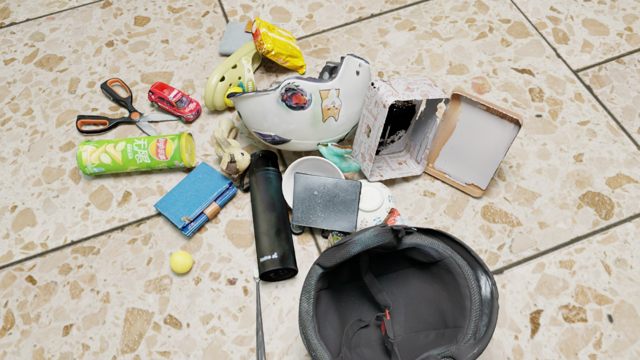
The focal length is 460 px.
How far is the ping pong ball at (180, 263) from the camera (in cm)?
81.5
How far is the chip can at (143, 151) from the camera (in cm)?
91.2
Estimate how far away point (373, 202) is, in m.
0.812
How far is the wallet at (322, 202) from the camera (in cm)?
80.9
